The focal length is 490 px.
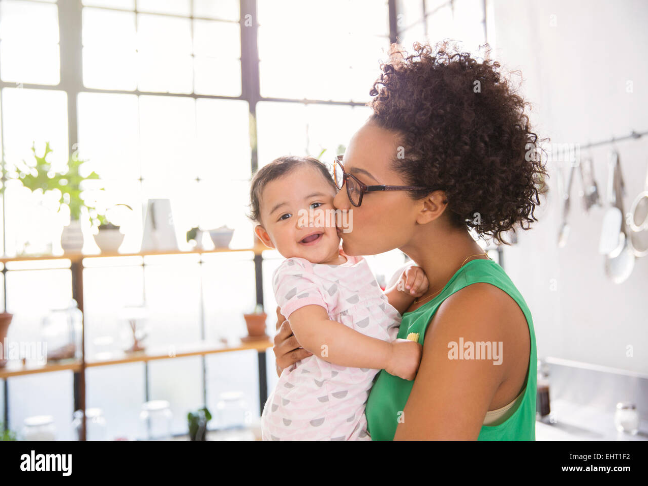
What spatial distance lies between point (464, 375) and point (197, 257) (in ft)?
9.45

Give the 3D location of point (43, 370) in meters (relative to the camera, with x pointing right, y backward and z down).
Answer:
(-1.42, -2.48, 0.65)

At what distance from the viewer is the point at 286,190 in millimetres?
1179

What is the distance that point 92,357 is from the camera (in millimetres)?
2830

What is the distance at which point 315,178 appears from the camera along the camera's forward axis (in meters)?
1.21

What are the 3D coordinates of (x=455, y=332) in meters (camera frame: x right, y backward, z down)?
(0.23, -0.86, 0.16)

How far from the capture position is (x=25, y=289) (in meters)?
3.05

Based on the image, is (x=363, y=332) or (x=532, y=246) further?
(x=532, y=246)

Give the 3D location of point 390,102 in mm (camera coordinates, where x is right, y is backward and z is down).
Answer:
(140, -1030, -295)

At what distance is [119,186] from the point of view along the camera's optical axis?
3283 millimetres

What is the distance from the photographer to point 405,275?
1.18 meters

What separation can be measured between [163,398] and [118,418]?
0.30 meters

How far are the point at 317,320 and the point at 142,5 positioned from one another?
3.22 m

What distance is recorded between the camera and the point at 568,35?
9.04 feet

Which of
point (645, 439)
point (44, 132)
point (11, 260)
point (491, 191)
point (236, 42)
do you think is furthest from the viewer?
point (236, 42)

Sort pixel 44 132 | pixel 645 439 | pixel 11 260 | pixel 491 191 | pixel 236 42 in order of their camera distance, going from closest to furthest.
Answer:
pixel 491 191 → pixel 645 439 → pixel 11 260 → pixel 44 132 → pixel 236 42

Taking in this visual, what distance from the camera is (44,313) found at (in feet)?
8.52

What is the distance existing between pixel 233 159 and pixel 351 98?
1.12 m

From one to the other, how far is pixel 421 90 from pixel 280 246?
471mm

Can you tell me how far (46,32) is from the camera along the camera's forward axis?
3132 millimetres

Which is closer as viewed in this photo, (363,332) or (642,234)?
(363,332)

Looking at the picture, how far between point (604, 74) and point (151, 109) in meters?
2.78

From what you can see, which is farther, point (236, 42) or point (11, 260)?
point (236, 42)
